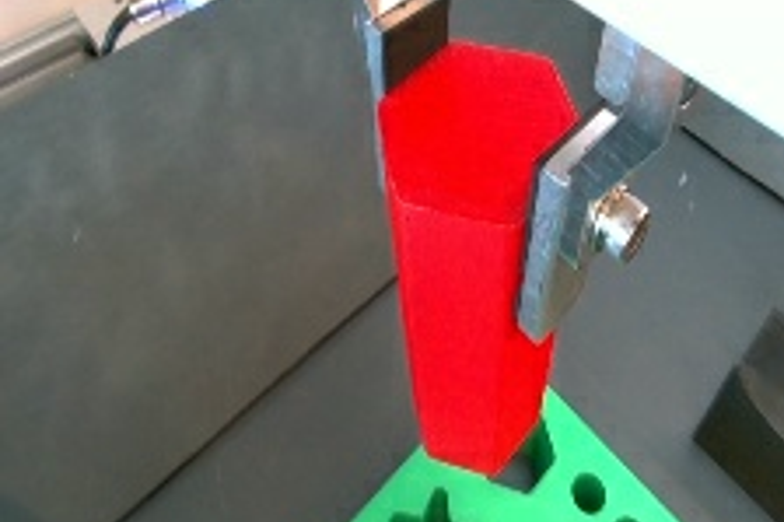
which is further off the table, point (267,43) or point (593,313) point (267,43)
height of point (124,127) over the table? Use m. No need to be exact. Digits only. 0.14
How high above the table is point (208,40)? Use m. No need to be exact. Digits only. 0.15
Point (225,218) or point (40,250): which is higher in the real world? point (40,250)
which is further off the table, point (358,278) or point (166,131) point (166,131)
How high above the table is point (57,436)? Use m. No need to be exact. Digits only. 0.05
